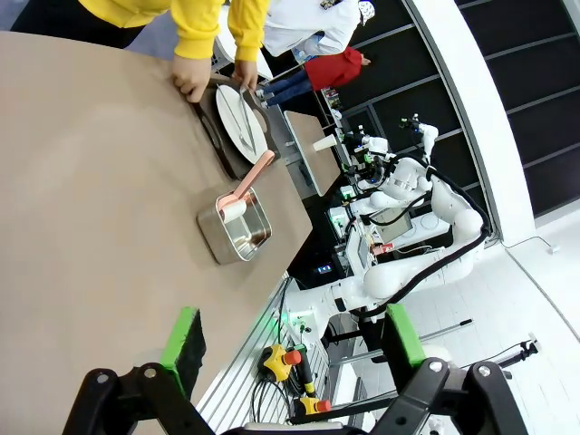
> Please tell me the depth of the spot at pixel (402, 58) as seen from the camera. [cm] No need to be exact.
401 centimetres
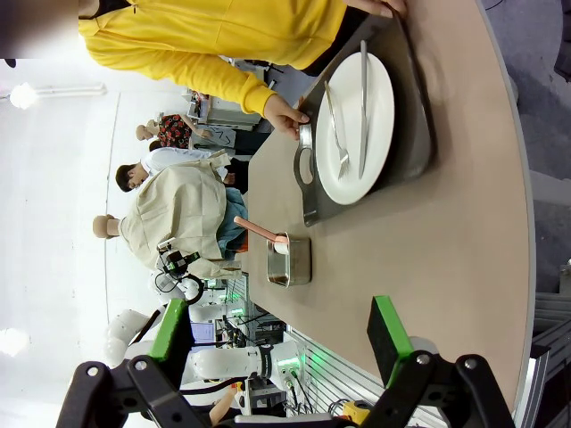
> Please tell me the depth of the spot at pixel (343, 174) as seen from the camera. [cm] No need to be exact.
56 centimetres
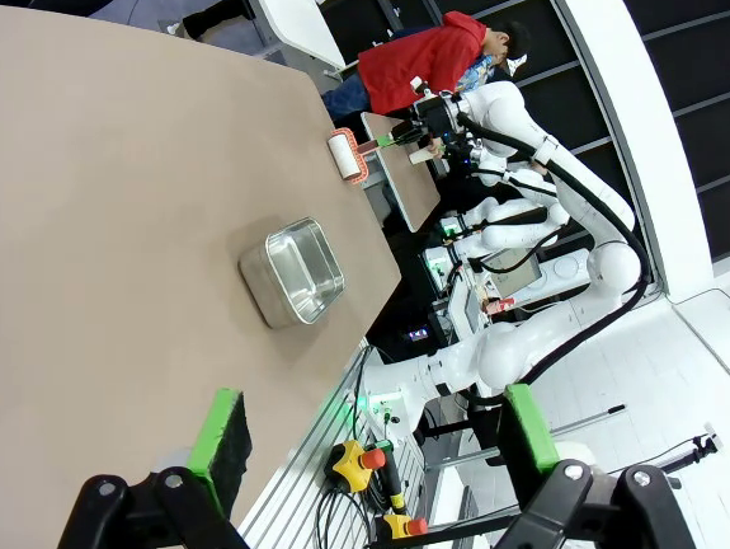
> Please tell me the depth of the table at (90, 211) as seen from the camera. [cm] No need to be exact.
38 centimetres
